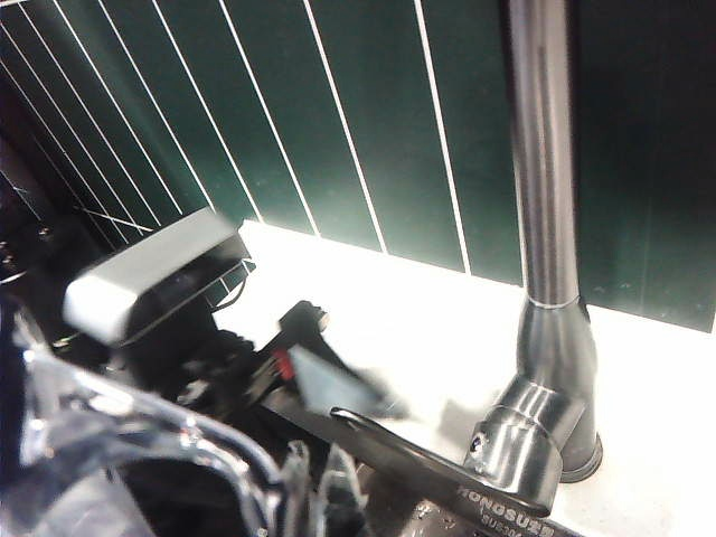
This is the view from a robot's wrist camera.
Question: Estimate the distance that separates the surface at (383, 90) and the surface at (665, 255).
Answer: 18.7 centimetres.

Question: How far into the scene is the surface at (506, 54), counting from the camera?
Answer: 16.8 centimetres.

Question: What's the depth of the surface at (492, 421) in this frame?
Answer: 24.8 centimetres.

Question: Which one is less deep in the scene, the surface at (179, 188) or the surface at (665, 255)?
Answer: The surface at (665, 255).

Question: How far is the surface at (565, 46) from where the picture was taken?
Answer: 15.8 centimetres.

